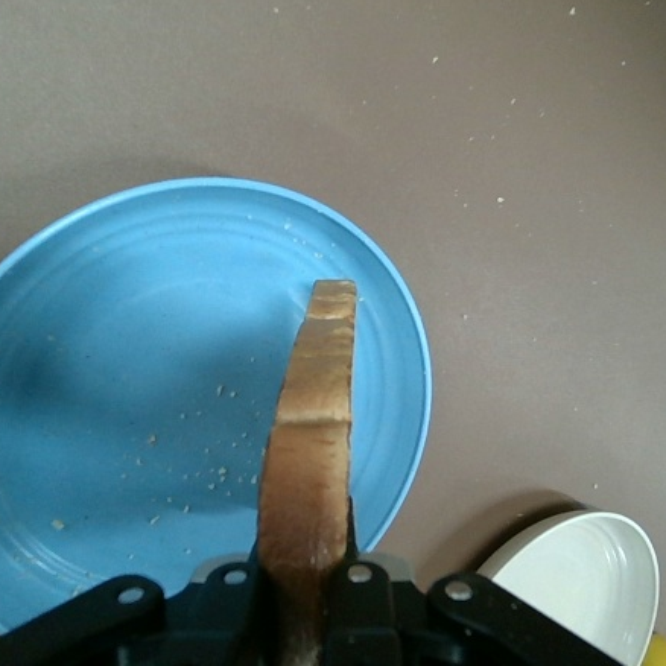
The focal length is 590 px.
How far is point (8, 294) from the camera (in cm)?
19.5
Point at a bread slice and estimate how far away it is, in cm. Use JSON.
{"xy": [303, 507], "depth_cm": 12.1}
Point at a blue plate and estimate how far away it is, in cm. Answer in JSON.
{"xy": [93, 414], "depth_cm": 22.5}
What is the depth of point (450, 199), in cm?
29.1
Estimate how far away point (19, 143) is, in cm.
20.1
